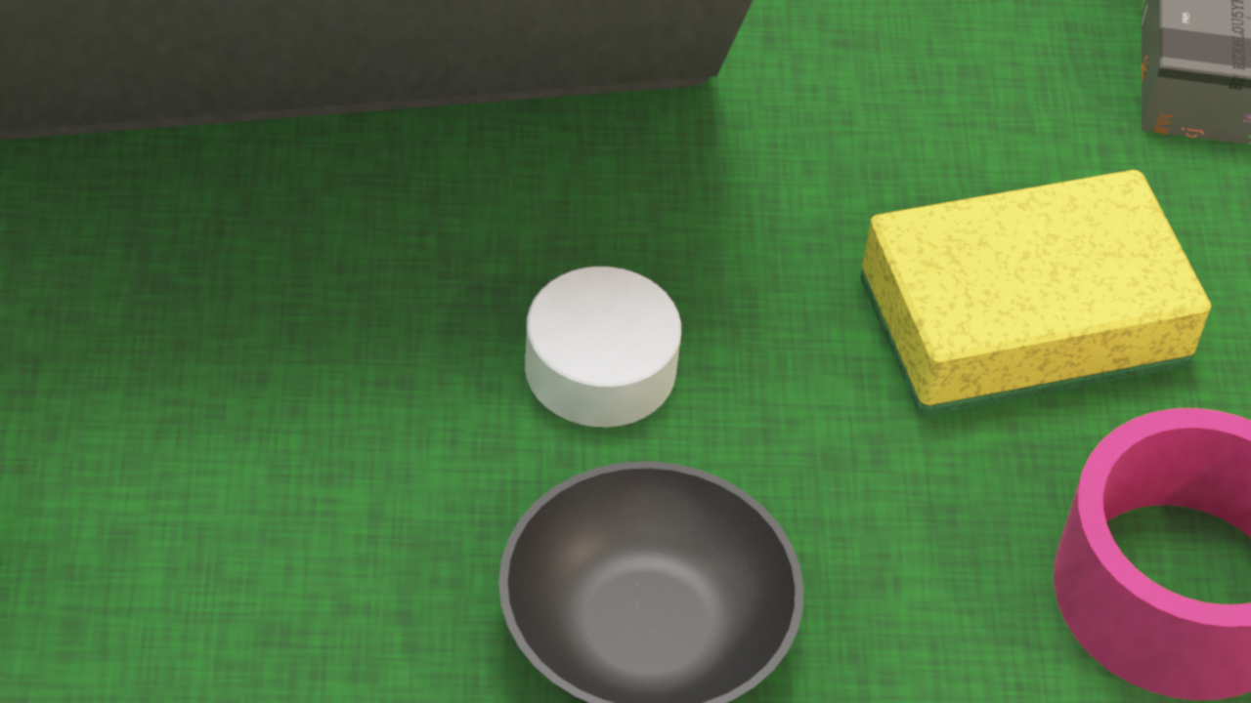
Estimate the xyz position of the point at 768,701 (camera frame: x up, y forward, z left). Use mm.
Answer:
(-122, 974, -50)

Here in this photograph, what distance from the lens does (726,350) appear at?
1.071m

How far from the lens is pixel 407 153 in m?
1.124

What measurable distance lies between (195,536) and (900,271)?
280 millimetres

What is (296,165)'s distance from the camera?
111.6cm

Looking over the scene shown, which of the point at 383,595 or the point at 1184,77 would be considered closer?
the point at 383,595

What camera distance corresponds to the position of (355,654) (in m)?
0.975

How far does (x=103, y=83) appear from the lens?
106.8 cm

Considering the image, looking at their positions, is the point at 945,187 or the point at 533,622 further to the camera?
the point at 945,187

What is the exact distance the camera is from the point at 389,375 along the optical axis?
105.3cm

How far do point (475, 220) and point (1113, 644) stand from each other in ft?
1.001

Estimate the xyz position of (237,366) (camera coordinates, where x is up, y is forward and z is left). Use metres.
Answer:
(-0.006, 1.051, 0.147)

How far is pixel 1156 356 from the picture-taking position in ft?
3.501

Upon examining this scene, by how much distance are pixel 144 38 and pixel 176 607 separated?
0.211m

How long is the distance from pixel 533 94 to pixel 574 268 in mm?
91

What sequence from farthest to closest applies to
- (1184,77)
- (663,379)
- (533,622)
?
1. (1184,77)
2. (663,379)
3. (533,622)

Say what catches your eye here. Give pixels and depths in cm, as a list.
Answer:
- cylinder [602,346]: 103.4 cm

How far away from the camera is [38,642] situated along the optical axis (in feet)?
3.184
